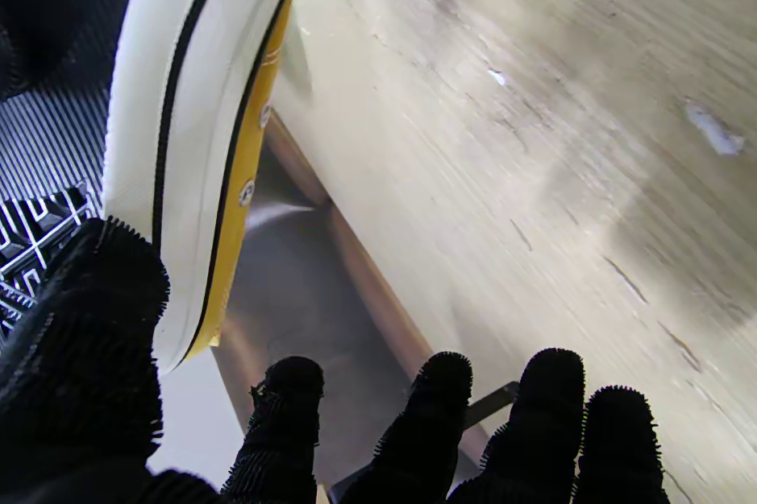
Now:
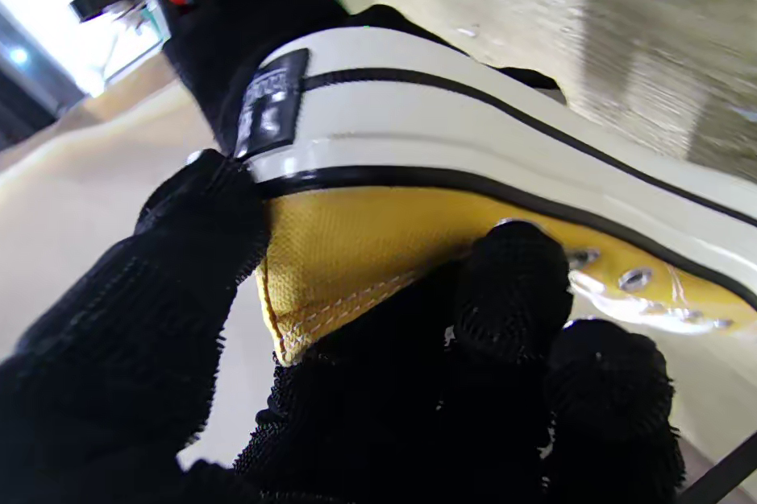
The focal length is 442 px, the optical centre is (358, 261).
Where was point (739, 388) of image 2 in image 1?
[495, 350]
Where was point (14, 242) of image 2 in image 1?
out of view
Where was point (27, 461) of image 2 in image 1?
on the gripper
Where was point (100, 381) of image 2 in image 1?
on the gripper
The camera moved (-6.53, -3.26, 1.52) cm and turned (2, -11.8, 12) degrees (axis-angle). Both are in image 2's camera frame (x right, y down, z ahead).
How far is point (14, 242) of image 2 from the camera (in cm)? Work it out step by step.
In image 1: out of view, so can't triangulate
Estimated depth ≈ 66.6 cm
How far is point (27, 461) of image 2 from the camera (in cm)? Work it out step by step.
In image 1: it moves with the camera, so can't triangulate
Estimated depth ≈ 5.7 cm
